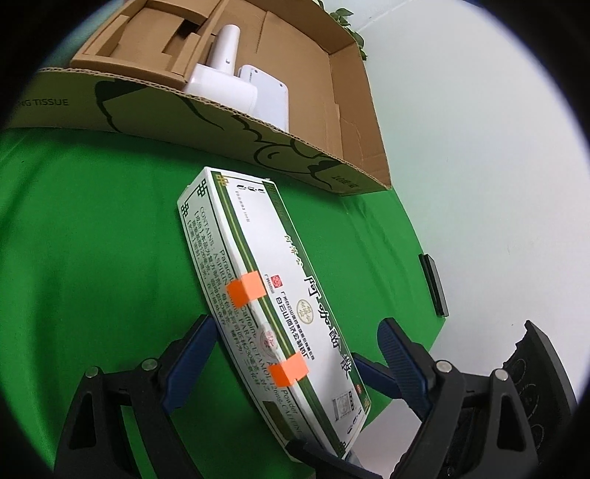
Estimate the camera's range to point (x=220, y=111). Tell me briefly.
=> The photo places point (x=220, y=111) at a depth of 10.5 cm.
Estimate the camera's range to point (x=343, y=184). Tell me briefly.
=> The photo places point (x=343, y=184) at a depth of 24.1 cm.
Estimate the camera's range to point (x=457, y=163). Tell me briefly.
=> The photo places point (x=457, y=163) at a depth of 47.5 cm.
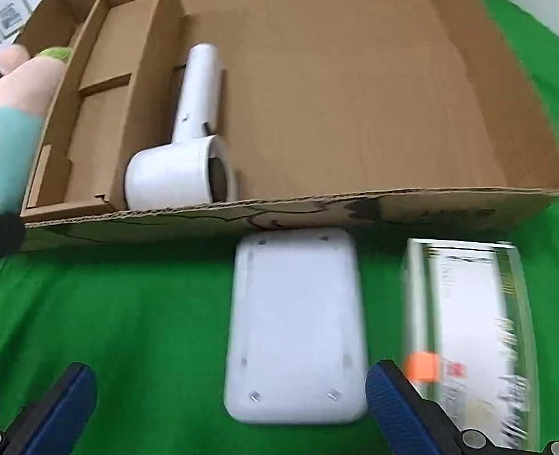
Estimate the camera's range to point (x=130, y=299). Tell me briefly.
=> The photo places point (x=130, y=299) at a depth of 21.4 cm.
Estimate the camera's range to point (x=64, y=243). Tell me briefly.
=> The photo places point (x=64, y=243) at a depth of 23.5 cm.
Estimate the camera's range to point (x=339, y=163). Tell me briefly.
=> The photo places point (x=339, y=163) at a depth of 21.8 cm.
